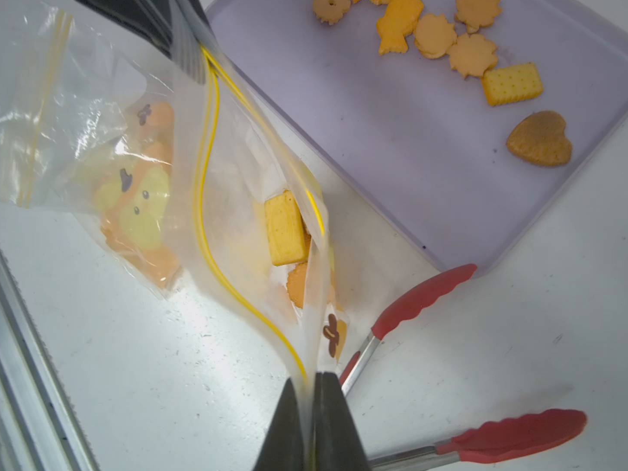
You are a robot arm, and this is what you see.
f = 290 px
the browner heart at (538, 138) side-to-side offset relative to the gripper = Right 22 cm.
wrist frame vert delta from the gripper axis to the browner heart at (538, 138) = Up 4 cm.
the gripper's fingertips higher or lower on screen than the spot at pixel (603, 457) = Higher.
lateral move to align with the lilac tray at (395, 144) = Right 10 cm.
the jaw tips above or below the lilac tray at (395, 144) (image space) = Below.
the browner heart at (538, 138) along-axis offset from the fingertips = 20 cm.
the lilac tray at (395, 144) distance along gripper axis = 22 cm.
